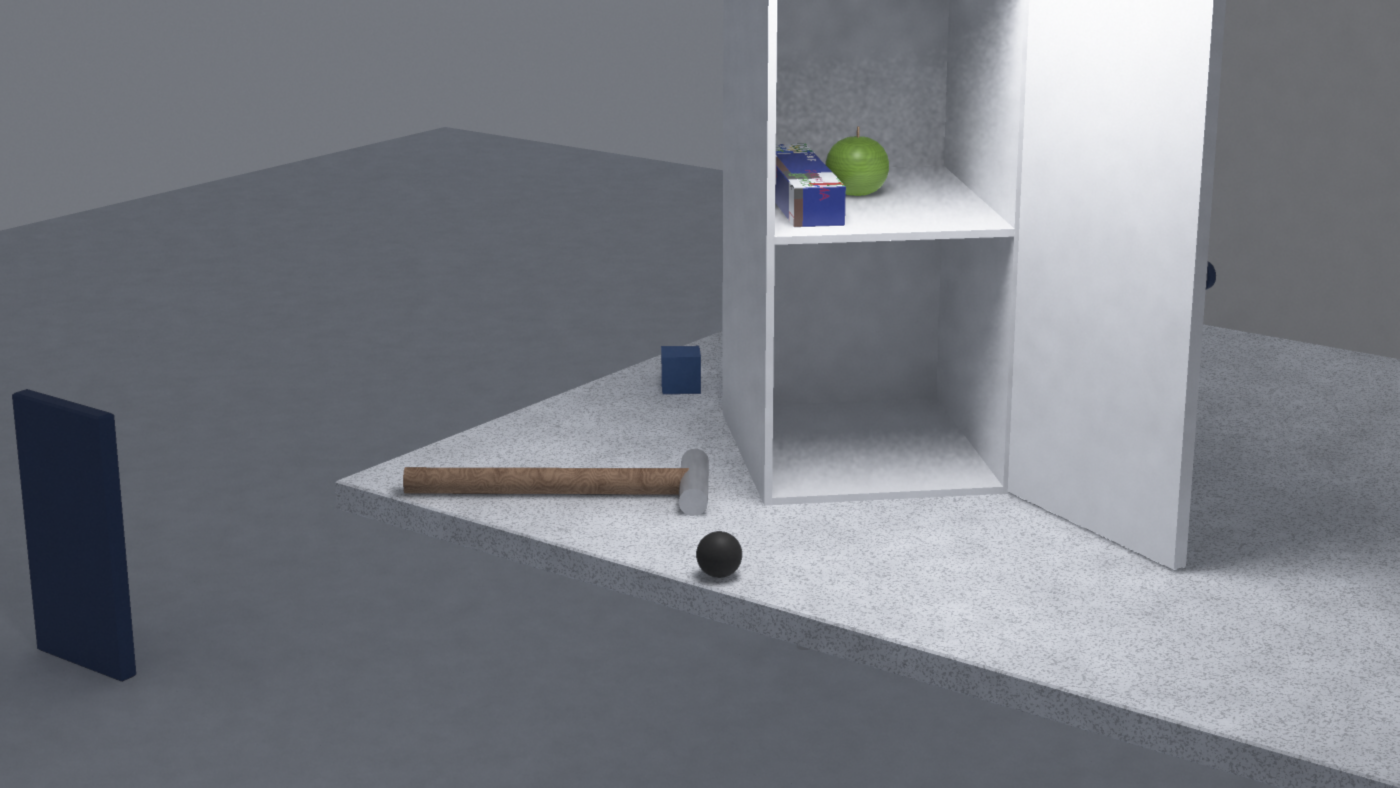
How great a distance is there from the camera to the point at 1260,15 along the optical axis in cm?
552.1

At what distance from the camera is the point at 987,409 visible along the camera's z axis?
2161 mm

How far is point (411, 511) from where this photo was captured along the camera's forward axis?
6.892 feet

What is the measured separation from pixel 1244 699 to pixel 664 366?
2.851 ft

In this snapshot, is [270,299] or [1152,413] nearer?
[1152,413]

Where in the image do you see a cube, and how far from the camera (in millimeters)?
(681, 369), 2398 millimeters

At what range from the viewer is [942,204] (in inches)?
83.85

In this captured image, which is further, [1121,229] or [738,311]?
[738,311]

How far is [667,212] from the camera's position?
715.2 centimetres

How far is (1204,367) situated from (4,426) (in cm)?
342.0

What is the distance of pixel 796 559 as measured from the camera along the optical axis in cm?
196.3

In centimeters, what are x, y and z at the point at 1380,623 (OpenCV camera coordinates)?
(55.3, 18.7, 183.2)

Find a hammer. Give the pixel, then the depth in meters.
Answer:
(570,481), 2.101 meters

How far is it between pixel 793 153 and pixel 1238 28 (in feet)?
12.139

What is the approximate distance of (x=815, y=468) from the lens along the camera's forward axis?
2.164 metres

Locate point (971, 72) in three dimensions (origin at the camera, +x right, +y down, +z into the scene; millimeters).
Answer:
(261, -309, 2167)

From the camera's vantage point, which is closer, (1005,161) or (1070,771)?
(1005,161)

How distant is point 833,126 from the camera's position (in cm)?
226.6

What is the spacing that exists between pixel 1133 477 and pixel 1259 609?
0.168 metres
